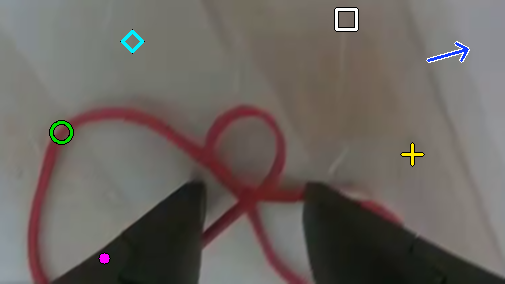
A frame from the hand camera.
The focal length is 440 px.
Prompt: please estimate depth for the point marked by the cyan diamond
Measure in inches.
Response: Approximately 3.6 inches.

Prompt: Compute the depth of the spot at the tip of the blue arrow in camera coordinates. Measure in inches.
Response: Approximately 4.1 inches.

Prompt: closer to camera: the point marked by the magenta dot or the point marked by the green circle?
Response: The point marked by the magenta dot.

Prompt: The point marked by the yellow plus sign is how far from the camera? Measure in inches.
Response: Approximately 4.5 inches.

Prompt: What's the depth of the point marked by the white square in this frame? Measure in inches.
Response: Approximately 3.8 inches.

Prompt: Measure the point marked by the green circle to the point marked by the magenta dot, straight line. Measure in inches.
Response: Approximately 1.7 inches.

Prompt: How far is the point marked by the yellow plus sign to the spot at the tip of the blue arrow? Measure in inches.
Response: Approximately 1.1 inches.

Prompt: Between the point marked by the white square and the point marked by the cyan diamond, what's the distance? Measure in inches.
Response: Approximately 1.9 inches.

